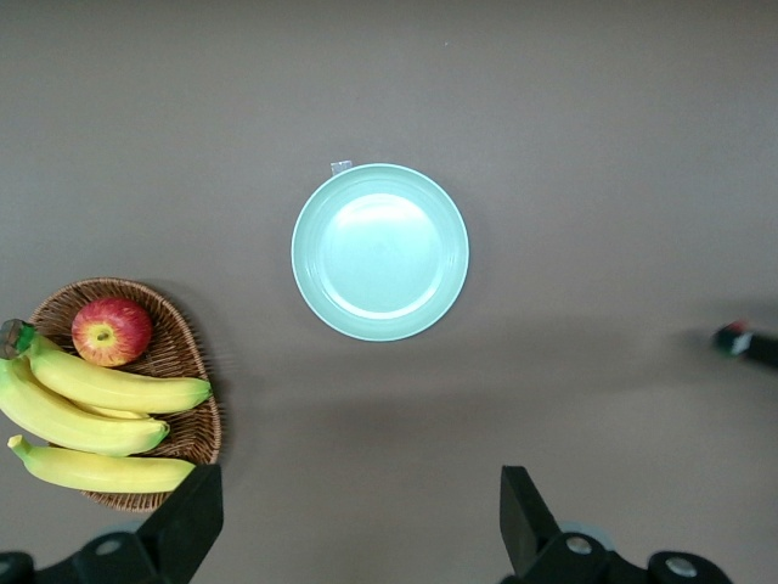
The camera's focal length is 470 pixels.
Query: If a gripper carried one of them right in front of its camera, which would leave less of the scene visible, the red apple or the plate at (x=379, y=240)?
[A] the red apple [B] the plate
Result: [B]
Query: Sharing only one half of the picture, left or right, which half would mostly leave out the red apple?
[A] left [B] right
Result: [B]
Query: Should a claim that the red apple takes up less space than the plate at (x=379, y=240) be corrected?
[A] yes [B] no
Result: [B]
